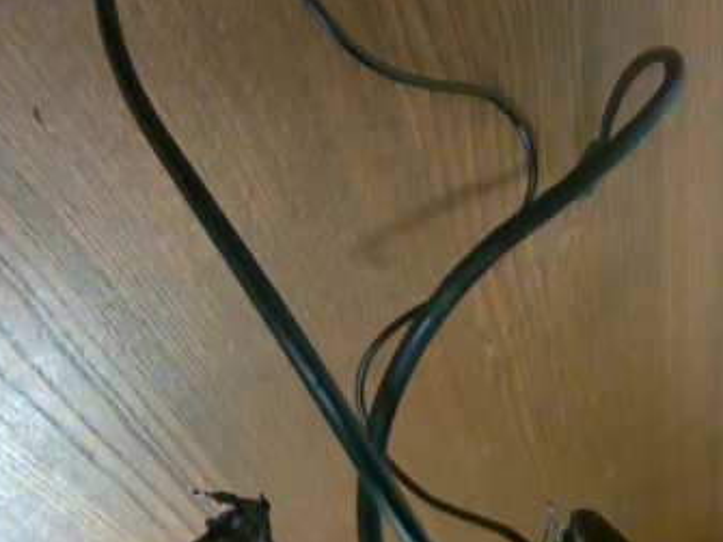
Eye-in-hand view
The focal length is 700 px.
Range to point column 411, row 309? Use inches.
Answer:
11.9
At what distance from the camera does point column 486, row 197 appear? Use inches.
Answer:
11.1
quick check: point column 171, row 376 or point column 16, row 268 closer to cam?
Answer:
point column 16, row 268
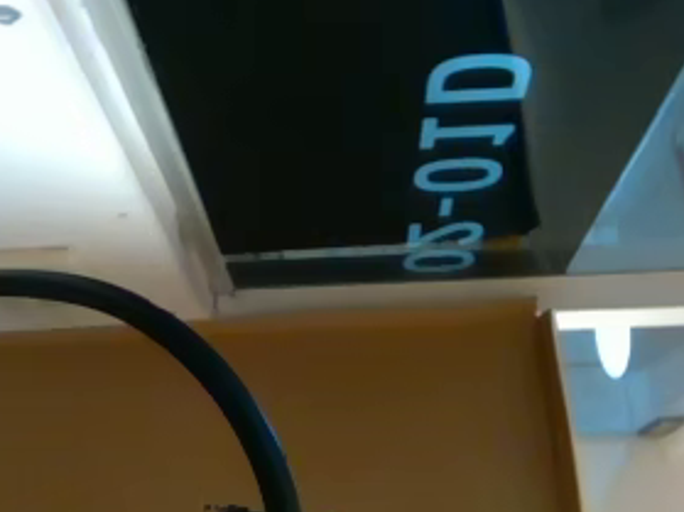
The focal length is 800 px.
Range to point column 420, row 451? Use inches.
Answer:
36.2
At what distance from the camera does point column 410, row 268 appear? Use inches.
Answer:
39.0
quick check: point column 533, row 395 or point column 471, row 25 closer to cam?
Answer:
point column 471, row 25
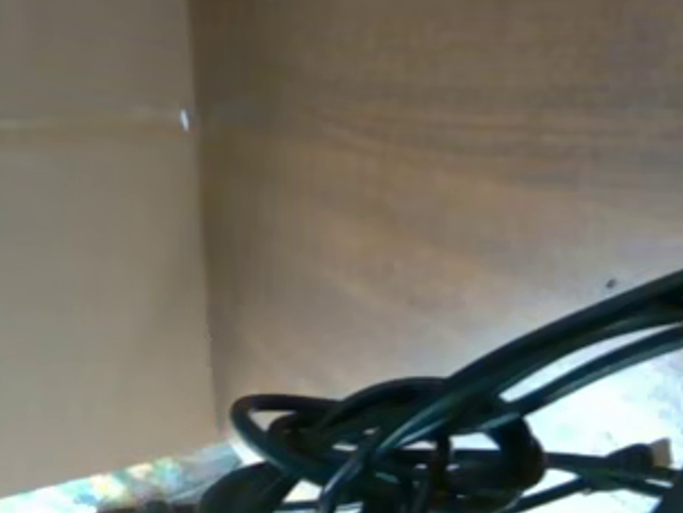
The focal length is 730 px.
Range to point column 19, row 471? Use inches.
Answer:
31.3
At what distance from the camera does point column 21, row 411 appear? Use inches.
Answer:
30.9
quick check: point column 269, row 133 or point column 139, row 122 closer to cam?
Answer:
point column 269, row 133
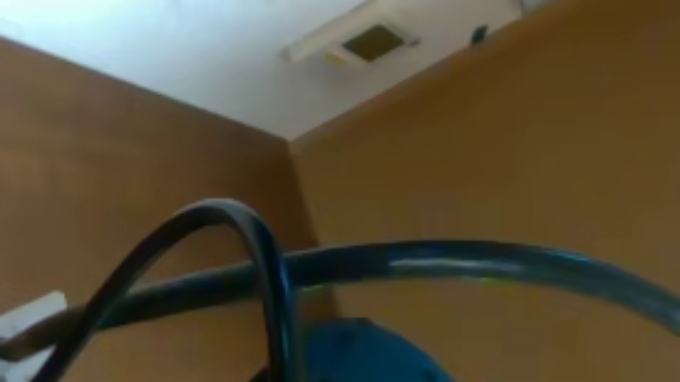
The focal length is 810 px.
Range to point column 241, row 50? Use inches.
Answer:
34.2
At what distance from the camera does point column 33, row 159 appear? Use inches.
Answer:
26.7
